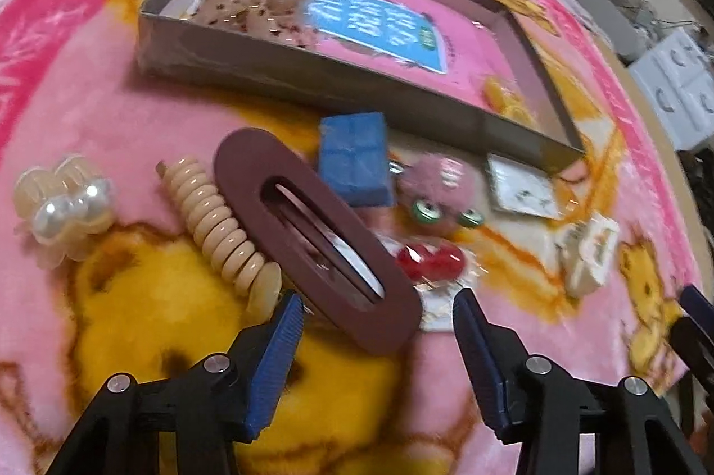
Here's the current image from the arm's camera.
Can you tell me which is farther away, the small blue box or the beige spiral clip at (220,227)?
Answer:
The small blue box is further away.
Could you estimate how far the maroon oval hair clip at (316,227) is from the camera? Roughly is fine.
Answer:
I'd say 5 inches.
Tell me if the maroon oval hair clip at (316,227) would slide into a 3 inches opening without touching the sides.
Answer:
yes
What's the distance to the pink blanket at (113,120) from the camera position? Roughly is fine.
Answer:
About 5 inches from the camera.
